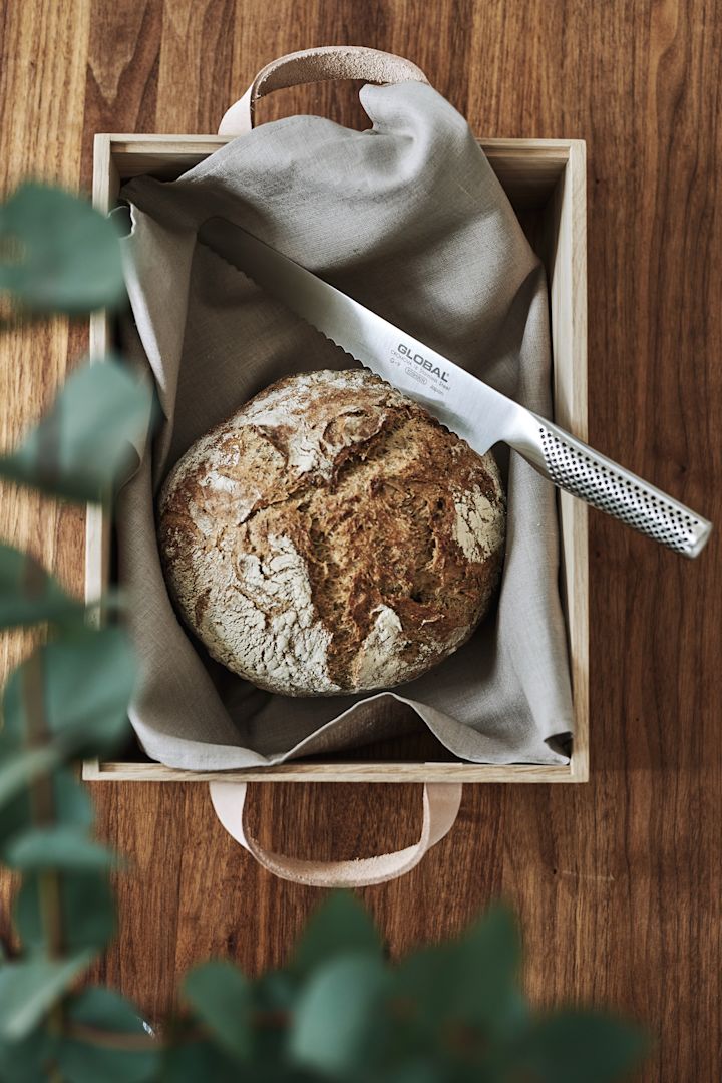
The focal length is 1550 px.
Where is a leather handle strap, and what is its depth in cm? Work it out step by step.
Position in the image: (341, 870)
Edges: (227, 829), (438, 840)
Size in the image = √((438 - 227)² + (840 - 829)²) = 211 px
Actual size ≈ 12.6 cm
Depth = focal length · actual size / size in the image = 1550 · 12.6 / 211 = 92.6 cm
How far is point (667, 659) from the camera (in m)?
1.010
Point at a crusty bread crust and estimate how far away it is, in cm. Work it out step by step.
Position in the image: (330, 535)
Edges: (161, 545), (502, 528)
Size in the image = √((502 - 161)² + (545 - 528)²) = 341 px
Actual size ≈ 20.4 cm
Depth = focal length · actual size / size in the image = 1550 · 20.4 / 341 = 92.7 cm
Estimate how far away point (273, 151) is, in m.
0.927
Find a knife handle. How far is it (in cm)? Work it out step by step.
Position in the image: (611, 487)
Edges: (523, 433), (704, 544)
Size in the image = √((704 - 523)² + (544 - 433)²) = 212 px
Actual size ≈ 12.2 cm
Depth = focal length · actual size / size in the image = 1550 · 12.2 / 212 = 89.2 cm
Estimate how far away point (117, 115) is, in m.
1.031
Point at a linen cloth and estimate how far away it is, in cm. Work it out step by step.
Position in the image: (243, 342)
Edges: (329, 120), (356, 743)
Size in the image = √((356 - 329)² + (743 - 120)²) = 624 px
Actual size ≈ 38.2 cm
Depth = focal length · actual size / size in the image = 1550 · 38.2 / 624 = 94.9 cm
